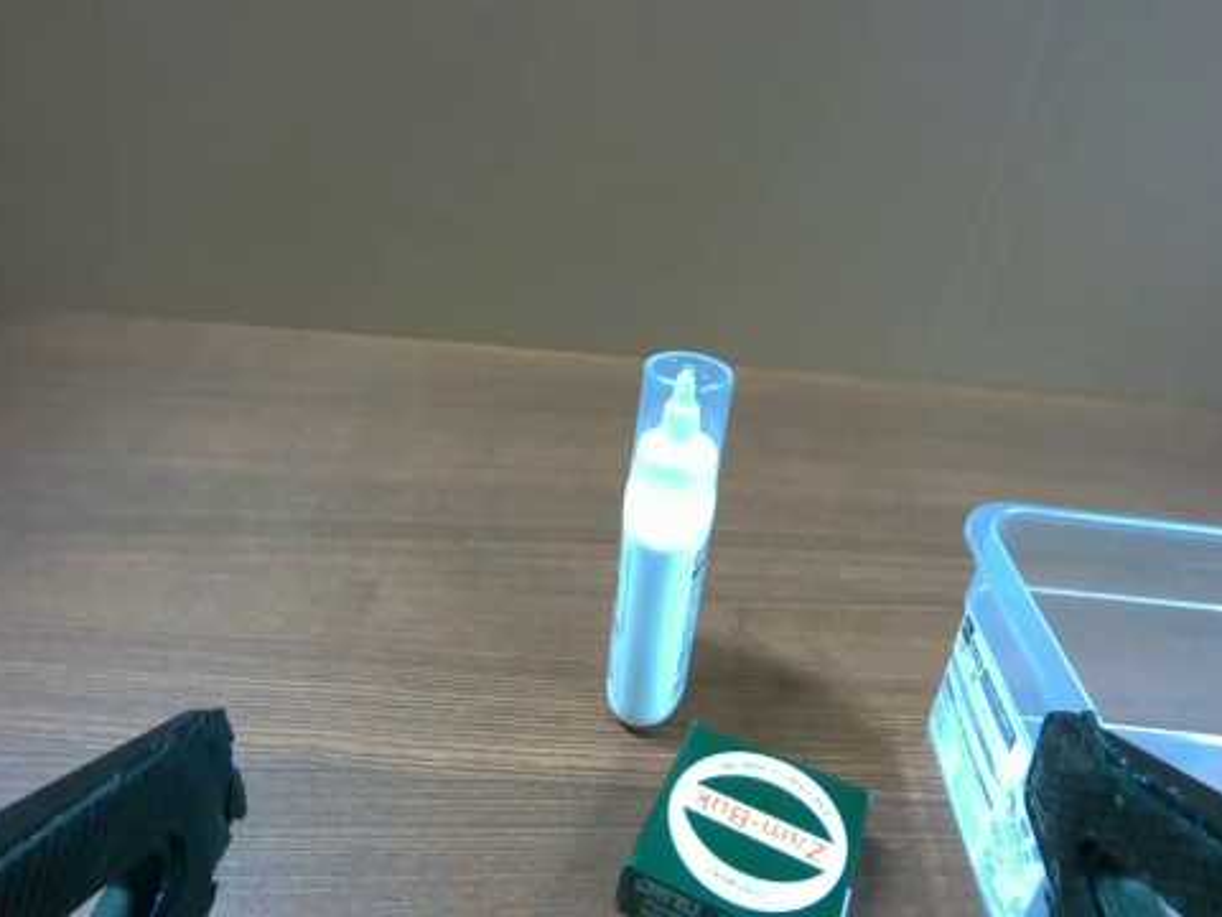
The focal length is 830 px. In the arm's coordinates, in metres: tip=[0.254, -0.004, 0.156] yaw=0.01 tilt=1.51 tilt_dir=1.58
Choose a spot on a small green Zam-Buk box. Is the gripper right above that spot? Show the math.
Small green Zam-Buk box: pixel (744, 829)
Where the gripper would land: below the image
Offset right in the image ~ 0.050 m
Offset up in the image ~ 0.101 m
Image right, in the arm's axes = (cos(yaw), sin(yaw)) = (cos(0.01), sin(0.01)) = (1.000, 0.010)
Image up, in the arm's axes = (-sin(yaw), cos(yaw)) = (-0.010, 1.000)
Move = offset right * image right + offset up * image up = 0.050 * (1.000, 0.010) + 0.101 * (-0.010, 1.000) = (0.049, 0.102) m
Goal = tip + move = (0.254, -0.004) + (0.049, 0.102) = (0.303, 0.098) m
Length of the move = sqrt(0.049**2 + 0.102**2) = 0.113 m
Lined up (within 0.02 m)? 0.113 >= 0.02, so no
